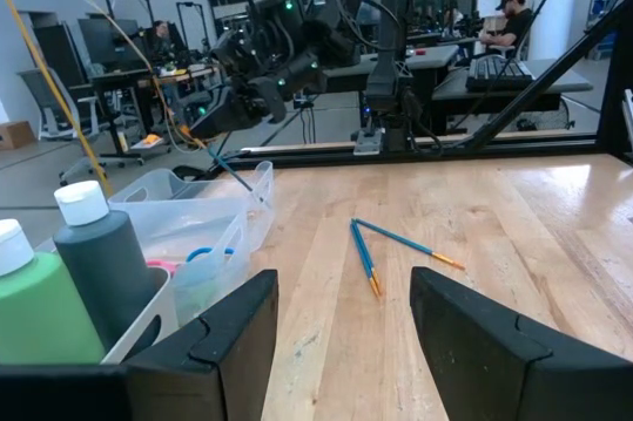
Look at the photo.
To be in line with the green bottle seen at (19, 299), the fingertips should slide 15.8 cm left.
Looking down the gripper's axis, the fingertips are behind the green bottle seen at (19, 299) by 7.0 cm.
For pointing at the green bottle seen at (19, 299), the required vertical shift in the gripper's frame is down.
